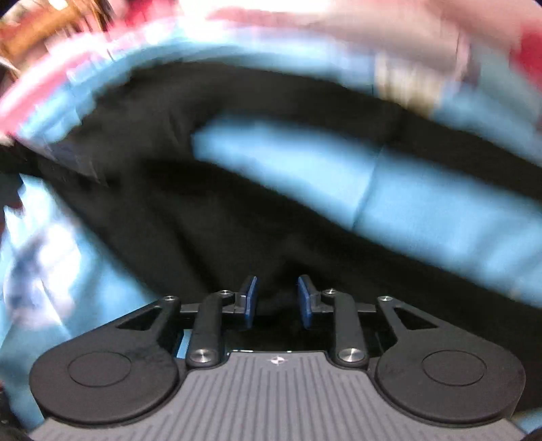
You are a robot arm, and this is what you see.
Comparing how far the spot at pixel <71, 233> and the spot at pixel <88, 76> are from the camera, the nearer is the spot at pixel <71, 233>.
The distance of the spot at pixel <89, 301> from the spot at pixel <71, 233> is about 9.0 centimetres.
The spot at pixel <246, 98> appears at a camera distance of 30.9 centimetres.
